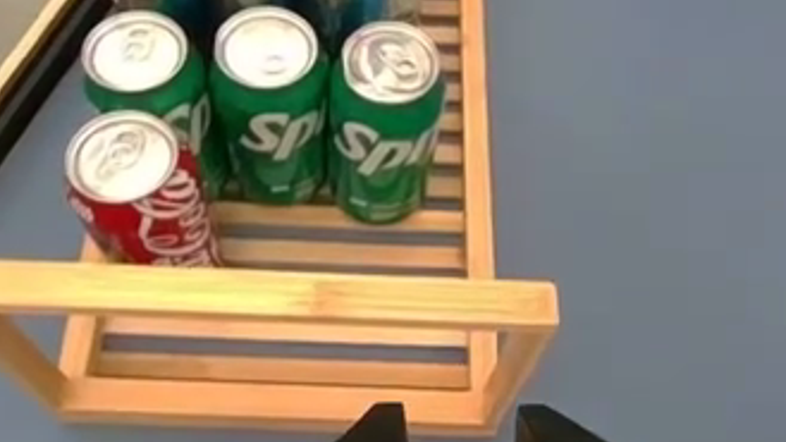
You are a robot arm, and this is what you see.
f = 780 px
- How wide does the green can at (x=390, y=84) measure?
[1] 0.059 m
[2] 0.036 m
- 1
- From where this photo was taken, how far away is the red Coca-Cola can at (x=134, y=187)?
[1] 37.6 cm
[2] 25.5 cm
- 1
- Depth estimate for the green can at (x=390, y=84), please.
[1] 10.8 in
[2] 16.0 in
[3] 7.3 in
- 2
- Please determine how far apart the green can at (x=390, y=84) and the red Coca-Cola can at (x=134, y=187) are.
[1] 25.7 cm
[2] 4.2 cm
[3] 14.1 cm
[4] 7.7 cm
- 3
